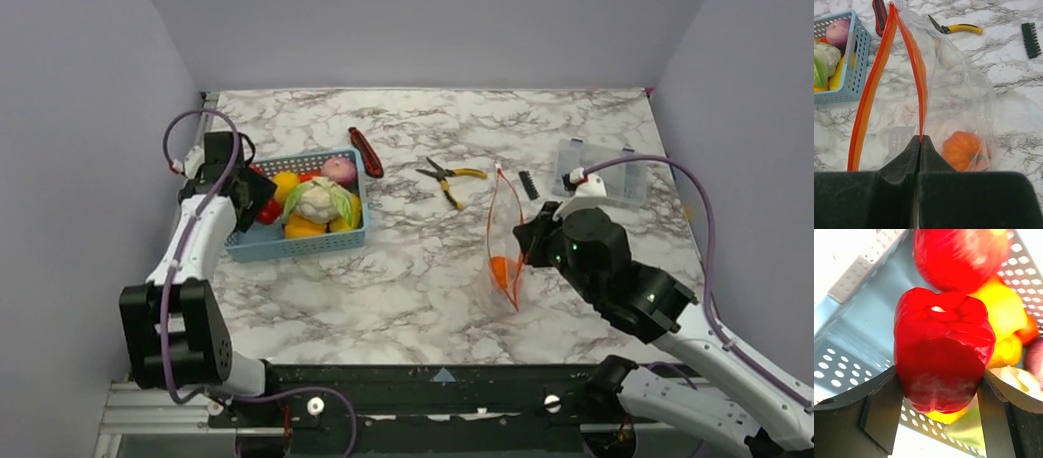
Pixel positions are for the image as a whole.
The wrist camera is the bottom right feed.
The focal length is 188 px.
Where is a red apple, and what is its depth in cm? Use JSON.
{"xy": [961, 250], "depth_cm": 14.8}
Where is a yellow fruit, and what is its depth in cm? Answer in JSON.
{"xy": [1003, 310], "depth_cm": 18.8}
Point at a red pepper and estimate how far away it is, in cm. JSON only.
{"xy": [942, 348], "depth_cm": 10.0}
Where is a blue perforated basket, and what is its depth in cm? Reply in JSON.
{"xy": [847, 357], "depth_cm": 19.7}
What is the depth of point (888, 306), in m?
0.216
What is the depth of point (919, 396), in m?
0.126
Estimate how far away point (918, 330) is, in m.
0.098
